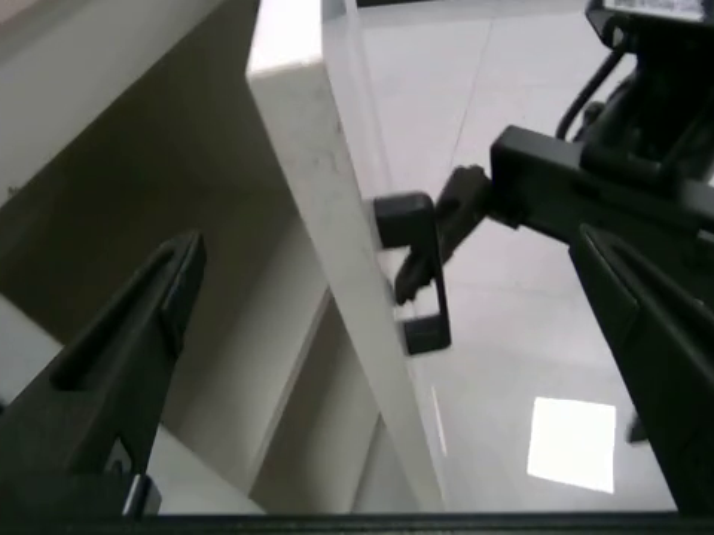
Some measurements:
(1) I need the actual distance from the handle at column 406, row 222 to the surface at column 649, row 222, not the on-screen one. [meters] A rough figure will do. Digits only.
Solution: 0.11
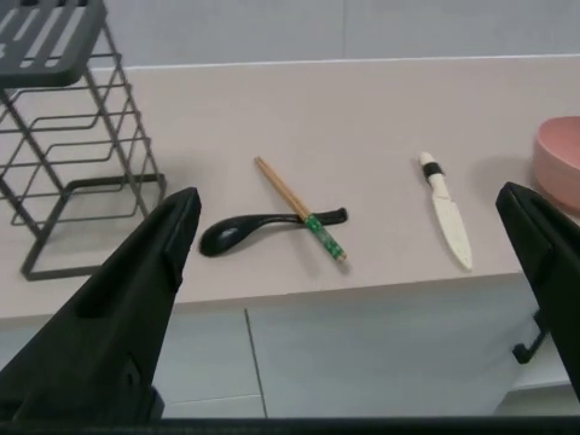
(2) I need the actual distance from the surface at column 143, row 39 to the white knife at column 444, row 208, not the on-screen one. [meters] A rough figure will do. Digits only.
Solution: 0.67
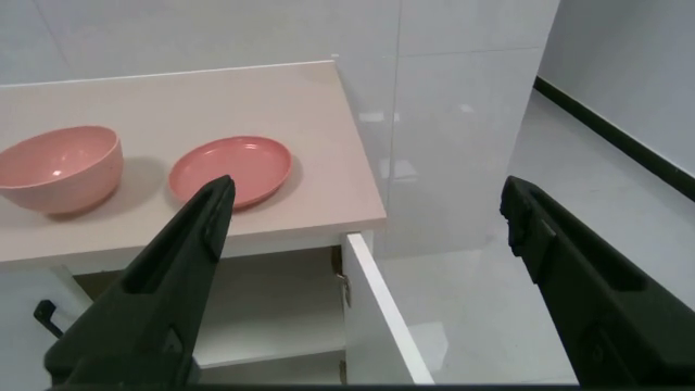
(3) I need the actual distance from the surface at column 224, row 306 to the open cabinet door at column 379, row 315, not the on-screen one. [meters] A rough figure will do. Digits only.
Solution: 0.49
